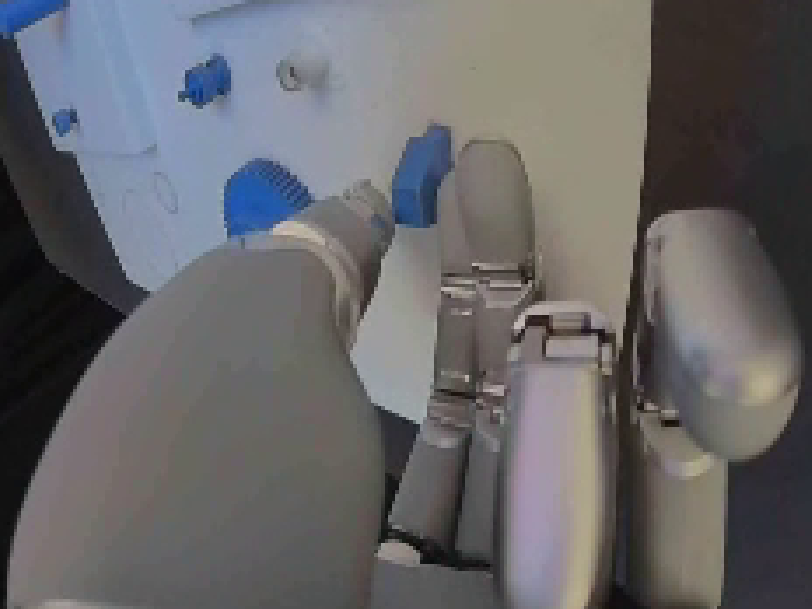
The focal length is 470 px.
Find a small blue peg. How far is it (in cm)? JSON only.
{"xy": [421, 176], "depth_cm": 12.9}
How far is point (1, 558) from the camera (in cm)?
66.7
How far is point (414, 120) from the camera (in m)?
0.147
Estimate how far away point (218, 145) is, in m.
0.215
